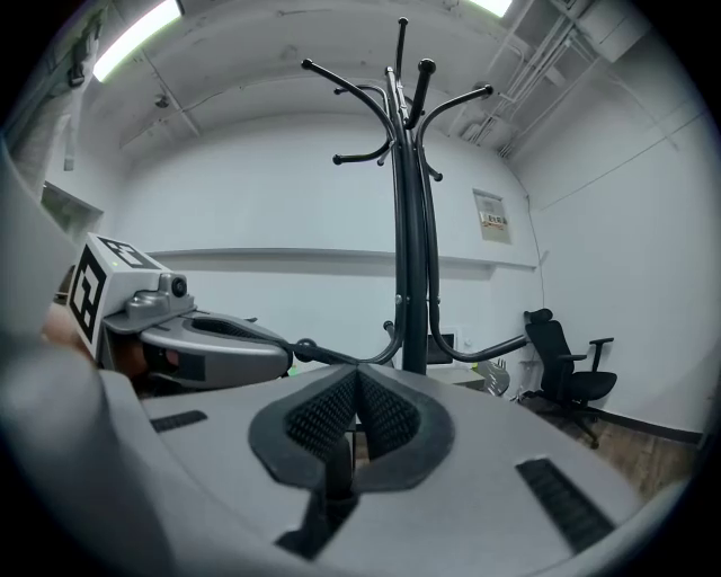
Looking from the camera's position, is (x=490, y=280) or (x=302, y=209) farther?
(x=490, y=280)

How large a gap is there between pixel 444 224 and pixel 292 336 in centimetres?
151.1

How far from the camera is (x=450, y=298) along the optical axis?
1.351 meters

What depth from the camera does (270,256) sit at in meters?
1.269

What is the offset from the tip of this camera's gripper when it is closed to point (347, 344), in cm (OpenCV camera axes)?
(-8.8, 40.9, 111.1)

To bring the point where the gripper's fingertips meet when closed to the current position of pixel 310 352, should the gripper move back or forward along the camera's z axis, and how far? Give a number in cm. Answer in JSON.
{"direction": "forward", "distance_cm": 2.9}

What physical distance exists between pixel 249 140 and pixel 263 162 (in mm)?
462

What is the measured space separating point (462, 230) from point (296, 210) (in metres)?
1.386

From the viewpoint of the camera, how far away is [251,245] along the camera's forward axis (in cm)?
115.8

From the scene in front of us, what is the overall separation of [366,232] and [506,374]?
49.20 inches

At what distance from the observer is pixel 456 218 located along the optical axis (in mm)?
1322

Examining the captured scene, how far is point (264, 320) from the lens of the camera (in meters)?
1.197

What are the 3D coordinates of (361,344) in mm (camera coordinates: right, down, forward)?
(6, 464, 1224)

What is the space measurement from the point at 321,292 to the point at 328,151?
1.273 m

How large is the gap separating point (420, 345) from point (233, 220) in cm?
159.7

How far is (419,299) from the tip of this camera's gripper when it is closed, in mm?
124

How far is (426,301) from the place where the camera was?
0.652ft

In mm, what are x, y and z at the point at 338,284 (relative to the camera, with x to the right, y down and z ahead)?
(-165, 17, 1280)

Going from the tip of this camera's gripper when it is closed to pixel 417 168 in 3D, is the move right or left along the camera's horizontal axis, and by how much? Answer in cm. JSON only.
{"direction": "right", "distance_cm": 9.2}

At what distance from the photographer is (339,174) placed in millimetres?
1294

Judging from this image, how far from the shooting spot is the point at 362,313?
49.50 inches

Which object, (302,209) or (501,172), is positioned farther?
(501,172)

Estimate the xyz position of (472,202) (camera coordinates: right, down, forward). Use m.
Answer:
(1.075, -0.766, 1.366)

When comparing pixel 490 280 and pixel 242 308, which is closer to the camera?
pixel 242 308

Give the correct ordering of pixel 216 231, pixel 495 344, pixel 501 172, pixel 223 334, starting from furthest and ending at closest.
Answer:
pixel 501 172 > pixel 495 344 > pixel 216 231 > pixel 223 334

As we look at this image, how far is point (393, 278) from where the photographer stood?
131.6 centimetres

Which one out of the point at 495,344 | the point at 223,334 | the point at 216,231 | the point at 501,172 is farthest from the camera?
the point at 501,172
